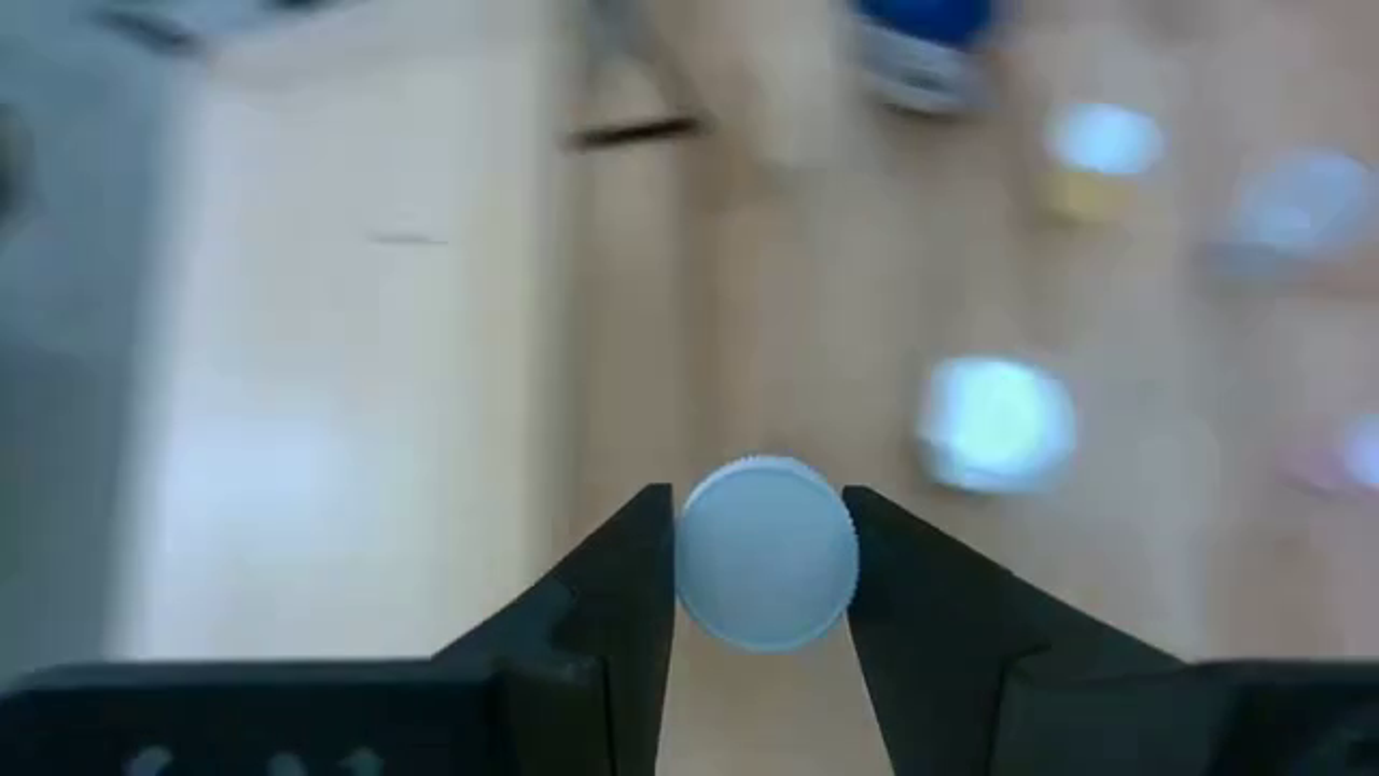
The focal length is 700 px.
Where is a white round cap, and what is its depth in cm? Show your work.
Position in the image: (768, 563)
Opposite edges: (767, 458), (767, 652)
Apparent size = 652 - 458 = 194 px
Actual size ~ 2.7 cm
Distance from the camera = focal length * actual size / apparent size = 700 * 2.7 / 194 = 9.7 cm
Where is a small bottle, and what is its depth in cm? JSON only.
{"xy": [912, 76], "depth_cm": 34.5}
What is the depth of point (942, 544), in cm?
8.3
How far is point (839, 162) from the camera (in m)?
0.36
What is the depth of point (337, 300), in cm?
46.3
